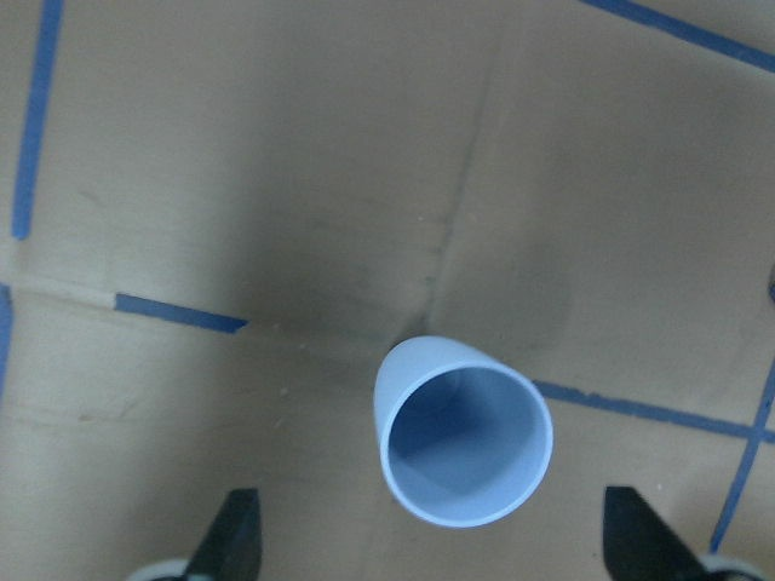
distance, fingertips to the cup at (464, 424)	16.9 cm
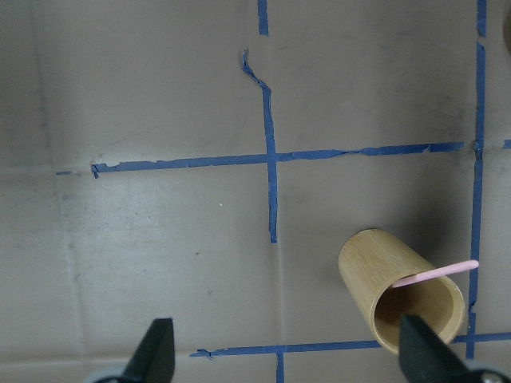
distance, fingertips to the wooden cup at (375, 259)	22.1 cm
